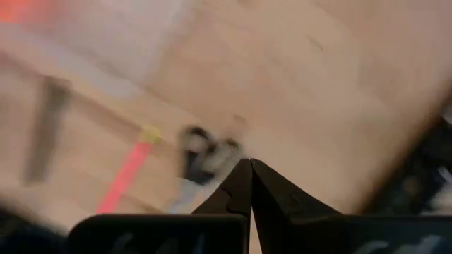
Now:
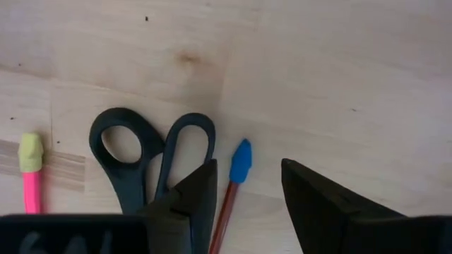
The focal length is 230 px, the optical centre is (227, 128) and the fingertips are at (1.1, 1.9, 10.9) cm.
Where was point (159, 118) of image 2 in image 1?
[215, 135]
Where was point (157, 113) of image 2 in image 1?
[215, 133]
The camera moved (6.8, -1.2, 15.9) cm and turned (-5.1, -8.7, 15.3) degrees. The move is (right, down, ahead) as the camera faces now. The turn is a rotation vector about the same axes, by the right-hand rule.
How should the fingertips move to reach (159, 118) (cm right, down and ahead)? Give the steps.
Match in image 1: (215, 135)
Lens distortion: small
Without the rotation = (215, 135) rotated by (5.1, 8.7, -15.3) degrees = (249, 113)
Disparity in x = 249 - 159 = 90 px
Pixels from centre = 249 - 227 = 22 px
Depth = (focal length * move right - pixels from centre * move ahead) / disparity = (230 * 6.8 - 22 * 15.9) / 90 = (1564 - 349.8) / 90 = 1214.2 / 90 = 13.5 cm
Right of the camera = (x - centre x) * depth / focal length = (159 - 227) * 13.5 / 230 = -4.0 cm
Down from the camera = (y - centre y) * depth / focal length = (118 - 128) * 13.5 / 230 = -0.6 cm
Offset = (right, down, depth) - fingertips = (-4.0, -0.6, 13.5) - (1.1, 1.9, 10.9) = (-5.1, -2.5, 2.6) cm
Between the fingers? no
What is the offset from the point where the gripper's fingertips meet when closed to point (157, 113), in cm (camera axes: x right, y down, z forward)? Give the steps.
Match in image 1: (215, 133)
Lens distortion: small
Without the rotation = (215, 133) rotated by (5.1, 8.7, -15.3) degrees = (249, 111)
Disparity in x = 249 - 157 = 92 px
Pixels from centre = 249 - 227 = 22 px
Depth = (focal length * move right - pixels from centre * move ahead) / disparity = (230 * 6.8 - 22 * 15.9) / 92 = (1564 - 349.8) / 92 = 1214.2 / 92 = 13.2 cm
Right of the camera = (x - centre x) * depth / focal length = (157 - 227) * 13.2 / 230 = -4.0 cm
Down from the camera = (y - centre y) * depth / focal length = (113 - 128) * 13.2 / 230 = -0.9 cm
Offset = (right, down, depth) - fingertips = (-4.0, -0.9, 13.2) - (1.1, 1.9, 10.9) = (-5.1, -2.8, 2.3) cm
Between the fingers? no
